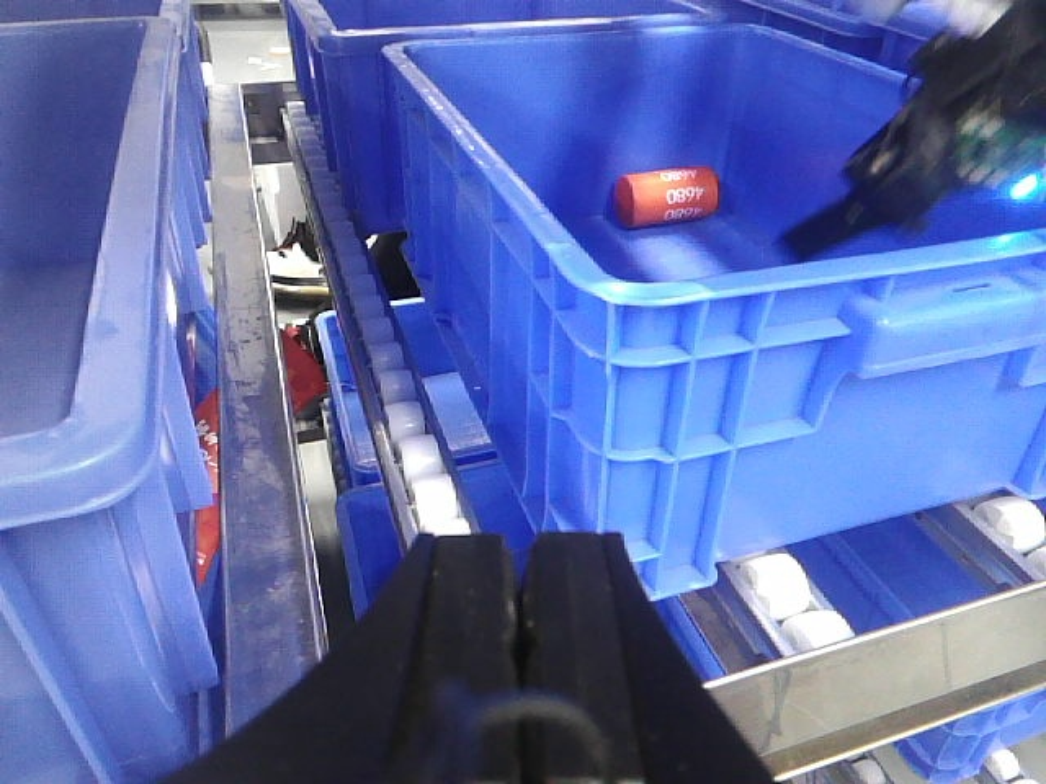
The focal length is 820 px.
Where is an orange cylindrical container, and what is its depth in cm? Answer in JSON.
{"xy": [670, 195], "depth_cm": 68.5}
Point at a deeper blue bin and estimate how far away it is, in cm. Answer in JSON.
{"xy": [339, 36], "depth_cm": 60.0}
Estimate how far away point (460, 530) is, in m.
0.409
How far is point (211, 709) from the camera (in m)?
0.287
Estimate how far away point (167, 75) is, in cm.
41.3
